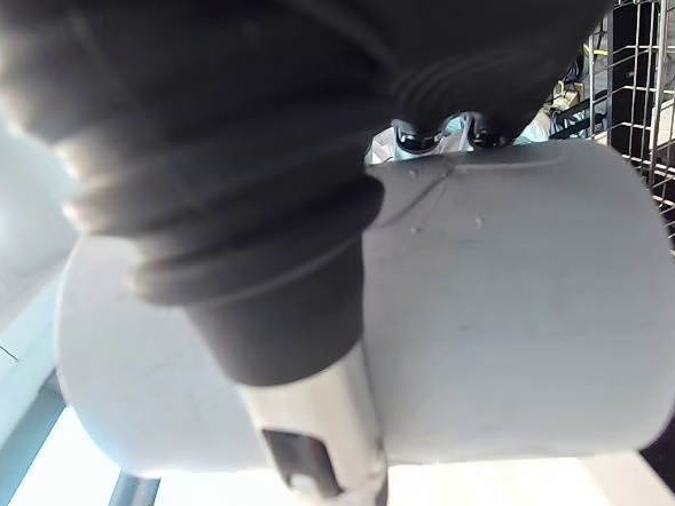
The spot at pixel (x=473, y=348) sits 90 mm from the camera.
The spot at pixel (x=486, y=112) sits 83 mm from the camera.
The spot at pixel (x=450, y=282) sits 92 mm from the camera.
